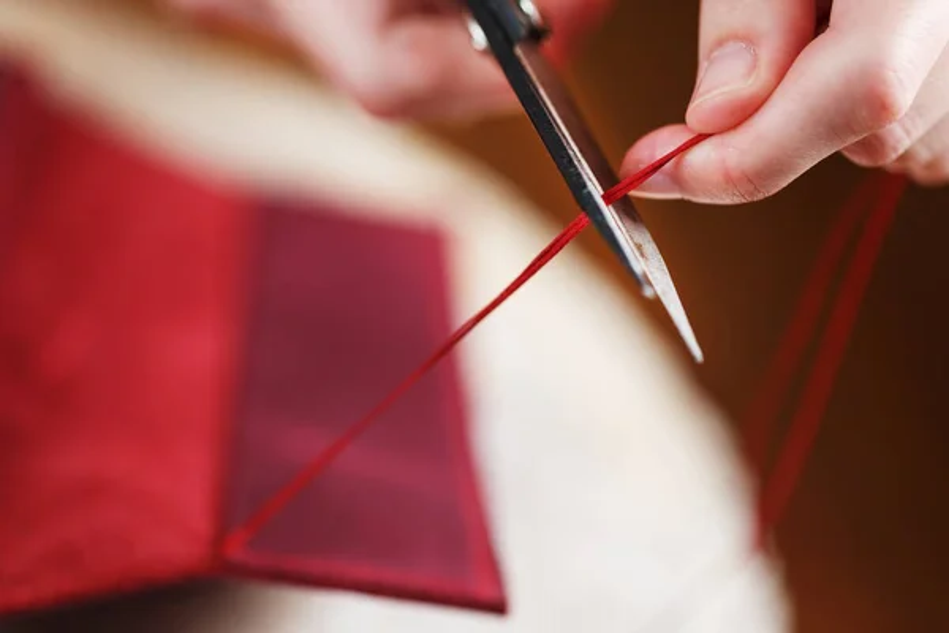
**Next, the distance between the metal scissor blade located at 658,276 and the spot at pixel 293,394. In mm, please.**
126

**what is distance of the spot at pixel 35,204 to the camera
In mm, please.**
331

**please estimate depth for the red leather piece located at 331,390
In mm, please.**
314

